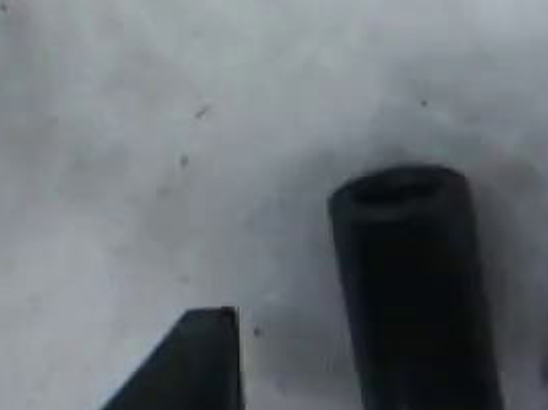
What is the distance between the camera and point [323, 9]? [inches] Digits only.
5.0
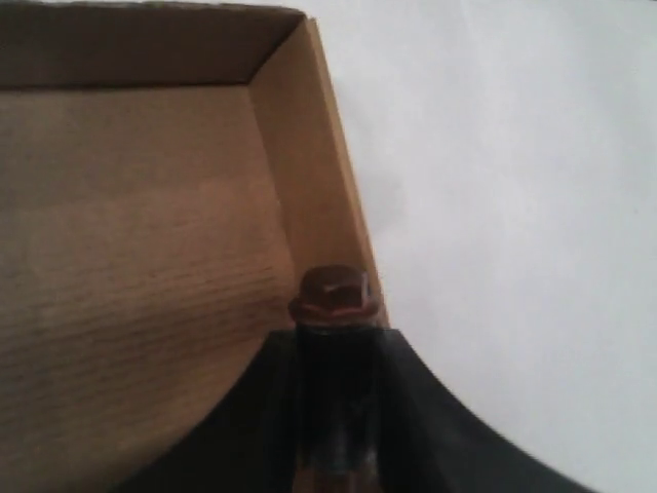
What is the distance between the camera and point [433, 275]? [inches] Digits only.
9.0
